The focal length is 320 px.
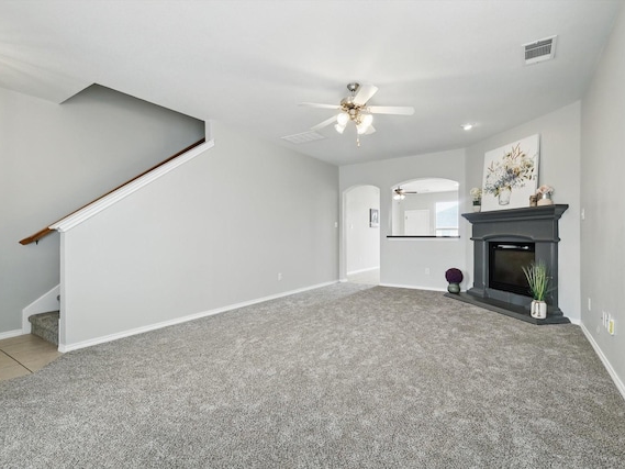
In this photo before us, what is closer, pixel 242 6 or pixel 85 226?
pixel 242 6

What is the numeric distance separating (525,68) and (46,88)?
15.5ft

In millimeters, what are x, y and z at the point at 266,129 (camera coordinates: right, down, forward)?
(-659, -1515, 4548)

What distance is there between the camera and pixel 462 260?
5.61 meters

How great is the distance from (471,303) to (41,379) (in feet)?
16.1

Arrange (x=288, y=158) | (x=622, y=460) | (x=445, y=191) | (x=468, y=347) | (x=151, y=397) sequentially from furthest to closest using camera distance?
(x=445, y=191), (x=288, y=158), (x=468, y=347), (x=151, y=397), (x=622, y=460)

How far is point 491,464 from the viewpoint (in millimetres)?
1430

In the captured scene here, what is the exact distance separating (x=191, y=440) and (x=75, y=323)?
2.14 metres

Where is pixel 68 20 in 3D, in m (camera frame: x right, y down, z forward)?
(-1.72, -1.51, 2.26)

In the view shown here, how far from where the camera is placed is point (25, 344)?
3212 millimetres

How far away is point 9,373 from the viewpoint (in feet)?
8.28

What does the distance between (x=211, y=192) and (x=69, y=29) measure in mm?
2191

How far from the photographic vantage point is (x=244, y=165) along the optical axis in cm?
474

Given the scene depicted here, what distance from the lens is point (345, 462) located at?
1.46 m

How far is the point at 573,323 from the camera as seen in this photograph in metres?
3.61

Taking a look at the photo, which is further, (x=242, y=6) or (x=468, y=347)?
(x=468, y=347)

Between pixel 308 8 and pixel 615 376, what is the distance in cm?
332

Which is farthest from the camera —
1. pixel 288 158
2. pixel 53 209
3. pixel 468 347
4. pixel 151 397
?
pixel 288 158

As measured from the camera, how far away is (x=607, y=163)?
8.05 ft

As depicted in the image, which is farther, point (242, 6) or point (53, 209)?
point (53, 209)

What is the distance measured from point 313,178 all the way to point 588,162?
4.13 m

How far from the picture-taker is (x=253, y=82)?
3163mm

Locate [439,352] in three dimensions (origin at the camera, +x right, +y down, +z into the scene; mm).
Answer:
(1139, 1048, 2791)
